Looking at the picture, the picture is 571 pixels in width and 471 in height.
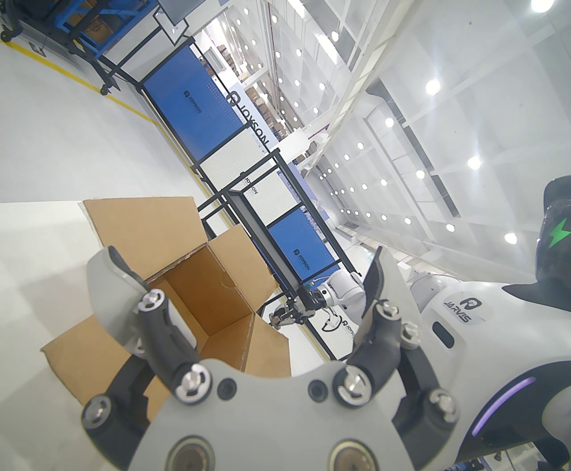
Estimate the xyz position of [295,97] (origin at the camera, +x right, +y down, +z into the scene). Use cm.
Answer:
(63.4, -404.1, 599.1)

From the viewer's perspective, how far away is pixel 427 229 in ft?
19.079

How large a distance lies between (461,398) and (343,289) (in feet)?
1.212

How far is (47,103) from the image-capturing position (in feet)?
4.382

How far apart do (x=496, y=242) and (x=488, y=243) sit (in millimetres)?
163

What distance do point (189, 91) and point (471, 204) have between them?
592.2 centimetres

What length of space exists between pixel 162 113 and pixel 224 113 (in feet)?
3.106

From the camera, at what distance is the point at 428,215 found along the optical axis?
18.524 ft

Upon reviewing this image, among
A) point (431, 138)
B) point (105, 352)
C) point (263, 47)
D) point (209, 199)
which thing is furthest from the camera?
point (263, 47)

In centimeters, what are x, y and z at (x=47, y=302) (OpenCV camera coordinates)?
(-34.9, 9.7, 30.6)

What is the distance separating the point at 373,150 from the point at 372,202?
1.556 meters

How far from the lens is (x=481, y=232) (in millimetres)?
4626

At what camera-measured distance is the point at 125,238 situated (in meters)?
0.274

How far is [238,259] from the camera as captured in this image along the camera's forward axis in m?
0.596

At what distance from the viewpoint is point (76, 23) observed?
175.1cm

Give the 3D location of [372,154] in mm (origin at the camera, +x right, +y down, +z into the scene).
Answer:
(2845, -2403, 5999)

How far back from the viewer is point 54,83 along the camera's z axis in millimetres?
1507

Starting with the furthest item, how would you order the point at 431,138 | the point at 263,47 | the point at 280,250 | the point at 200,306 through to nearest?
the point at 263,47
the point at 431,138
the point at 280,250
the point at 200,306

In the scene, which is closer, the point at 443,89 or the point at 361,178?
the point at 443,89

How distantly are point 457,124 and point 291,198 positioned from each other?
3.499 metres

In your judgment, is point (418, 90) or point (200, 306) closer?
point (200, 306)

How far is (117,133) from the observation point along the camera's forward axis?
1.961 meters

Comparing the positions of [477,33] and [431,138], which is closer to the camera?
[477,33]
